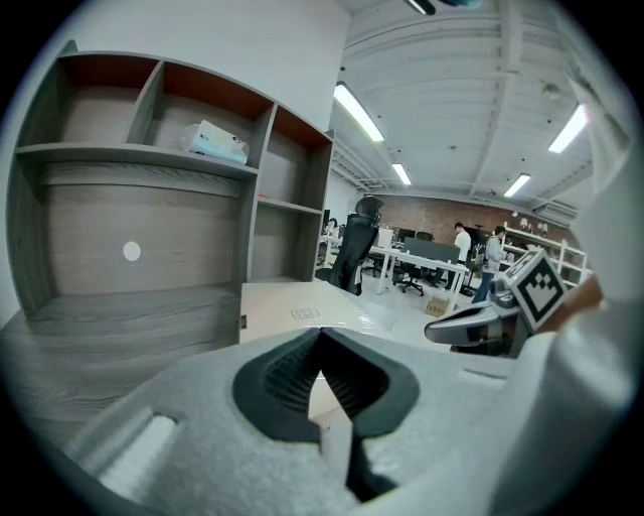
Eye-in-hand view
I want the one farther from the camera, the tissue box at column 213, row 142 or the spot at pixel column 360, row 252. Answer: the spot at pixel column 360, row 252
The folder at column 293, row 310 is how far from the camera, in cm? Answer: approx. 28.4 centimetres
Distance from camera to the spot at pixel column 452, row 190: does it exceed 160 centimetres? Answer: yes
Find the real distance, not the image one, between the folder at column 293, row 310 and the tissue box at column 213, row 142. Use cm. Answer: approx. 39.5 centimetres
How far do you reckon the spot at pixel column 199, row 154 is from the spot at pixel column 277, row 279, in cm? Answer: approx. 46.0 centimetres
